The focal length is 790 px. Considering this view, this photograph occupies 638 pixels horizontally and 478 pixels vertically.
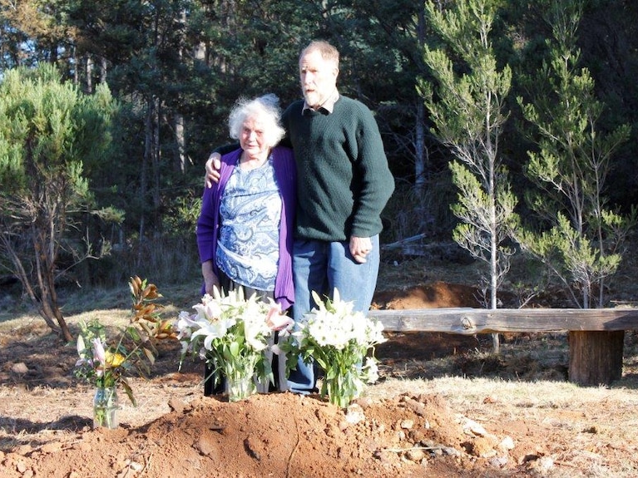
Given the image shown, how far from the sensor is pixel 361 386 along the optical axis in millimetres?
3473

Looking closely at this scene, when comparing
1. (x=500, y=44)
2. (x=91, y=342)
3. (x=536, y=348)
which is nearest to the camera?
(x=91, y=342)

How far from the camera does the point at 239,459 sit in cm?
303

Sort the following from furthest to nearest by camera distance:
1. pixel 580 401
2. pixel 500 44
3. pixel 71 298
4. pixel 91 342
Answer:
1. pixel 71 298
2. pixel 500 44
3. pixel 580 401
4. pixel 91 342

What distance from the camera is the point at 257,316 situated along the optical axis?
3.36m

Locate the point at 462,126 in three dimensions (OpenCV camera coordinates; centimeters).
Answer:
(136, -107, 754)

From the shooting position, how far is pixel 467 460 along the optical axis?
3.11 metres

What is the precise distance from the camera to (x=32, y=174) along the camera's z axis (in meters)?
8.75

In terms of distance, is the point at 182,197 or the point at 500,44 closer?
the point at 500,44

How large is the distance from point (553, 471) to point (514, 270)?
865 centimetres

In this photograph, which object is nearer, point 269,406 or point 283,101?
point 269,406

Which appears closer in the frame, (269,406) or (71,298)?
(269,406)

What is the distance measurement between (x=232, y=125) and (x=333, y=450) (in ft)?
5.46

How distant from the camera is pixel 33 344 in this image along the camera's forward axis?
1006 centimetres

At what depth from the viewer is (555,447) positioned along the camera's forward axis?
3411 millimetres

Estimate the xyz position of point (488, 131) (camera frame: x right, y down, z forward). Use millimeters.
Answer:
(1620, -1025, 7576)

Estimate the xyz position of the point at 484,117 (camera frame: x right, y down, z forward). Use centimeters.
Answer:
(159, -116, 760)

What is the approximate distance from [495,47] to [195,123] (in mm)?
9222

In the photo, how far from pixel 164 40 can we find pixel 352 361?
657 inches

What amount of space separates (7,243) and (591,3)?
25.5ft

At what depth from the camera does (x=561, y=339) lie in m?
8.29

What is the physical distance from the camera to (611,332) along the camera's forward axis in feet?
20.3

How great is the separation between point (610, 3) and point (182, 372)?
8716 mm
